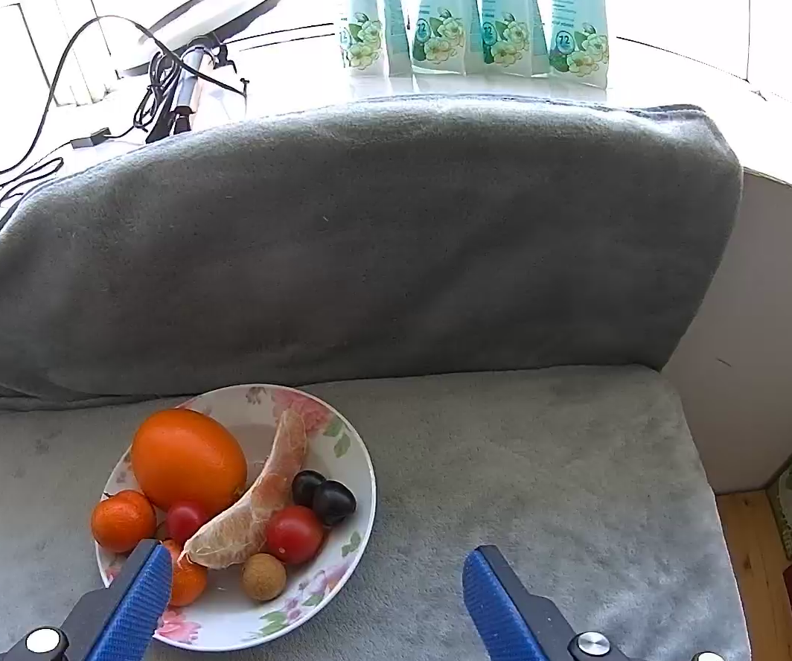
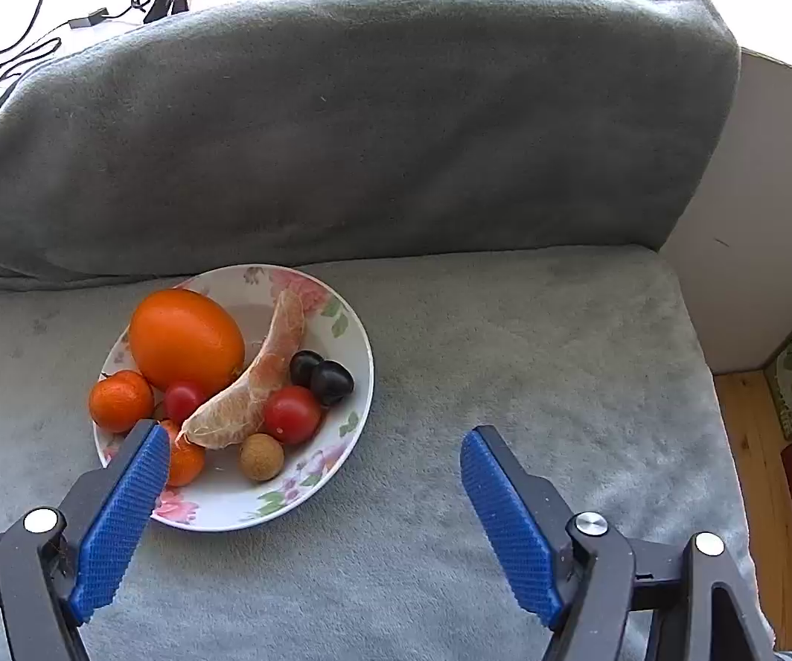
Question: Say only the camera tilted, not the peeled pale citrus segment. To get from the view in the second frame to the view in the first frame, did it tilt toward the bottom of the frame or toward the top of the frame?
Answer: Toward the top of the frame

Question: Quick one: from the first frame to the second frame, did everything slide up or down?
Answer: Up

